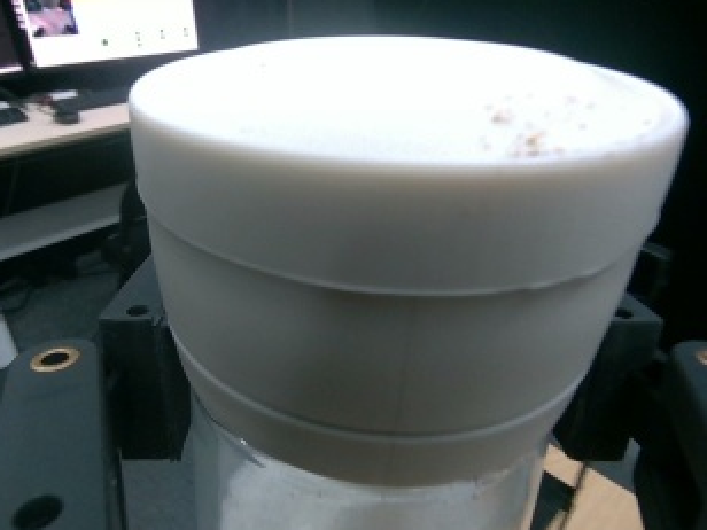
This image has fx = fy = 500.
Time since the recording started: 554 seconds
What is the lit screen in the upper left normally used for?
It is used to display images and information from a computer.
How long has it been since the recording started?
554 seconds
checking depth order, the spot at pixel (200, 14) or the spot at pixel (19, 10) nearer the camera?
spot at pixel (19, 10)
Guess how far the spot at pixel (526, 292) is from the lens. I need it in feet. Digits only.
0.2
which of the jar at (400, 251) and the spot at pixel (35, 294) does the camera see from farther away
spot at pixel (35, 294)
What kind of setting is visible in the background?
An indoor workspace with a desk
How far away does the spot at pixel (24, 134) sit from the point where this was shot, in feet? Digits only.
5.2
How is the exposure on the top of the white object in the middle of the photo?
Its top is very bright and looks washed out.
